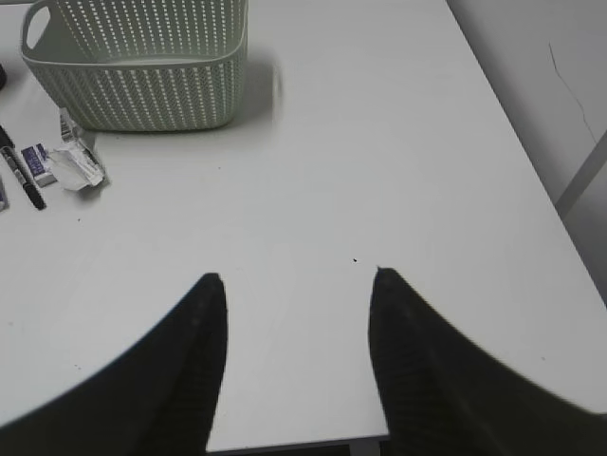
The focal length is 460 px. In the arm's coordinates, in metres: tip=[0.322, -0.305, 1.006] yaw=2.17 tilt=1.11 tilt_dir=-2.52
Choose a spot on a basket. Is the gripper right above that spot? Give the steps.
Basket: pixel (131, 66)
Spot straight below the gripper: below the picture
Gap right in the picture ≈ -0.146 m
Gap up in the picture ≈ 0.296 m
Picture right, in the arm's axes = (cos(yaw), sin(yaw)) = (cos(2.17), sin(2.17)) = (-0.564, 0.826)
Picture up, in the arm's axes = (-sin(yaw), cos(yaw)) = (-0.826, -0.564)
Move = gap right × picture right + gap up × picture up = -0.146 × (-0.564, 0.826) + 0.296 × (-0.826, -0.564) = (-0.162, -0.288) m
New position = tip + move = (0.322, -0.305) + (-0.162, -0.288) = (0.160, -0.593) m
Distance to move = √((-0.162)² + (-0.288)²) = 0.330 m
Lined up (within 0.02 m)? 0.330 ≥ 0.02, so no
